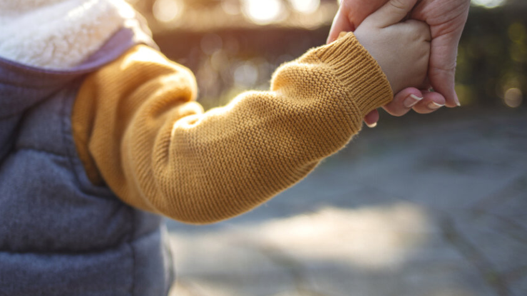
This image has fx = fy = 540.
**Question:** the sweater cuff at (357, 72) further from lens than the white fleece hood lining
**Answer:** No.

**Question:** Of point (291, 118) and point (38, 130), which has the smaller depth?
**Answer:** Point (291, 118).

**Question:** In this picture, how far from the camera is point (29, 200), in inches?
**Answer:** About 17.5 inches.

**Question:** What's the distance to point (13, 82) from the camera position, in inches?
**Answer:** About 17.4 inches.

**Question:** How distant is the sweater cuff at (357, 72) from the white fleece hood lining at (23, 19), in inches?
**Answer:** About 11.4 inches.

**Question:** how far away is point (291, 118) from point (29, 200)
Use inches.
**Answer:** About 9.2 inches.

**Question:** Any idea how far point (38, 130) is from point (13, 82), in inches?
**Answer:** About 1.9 inches.

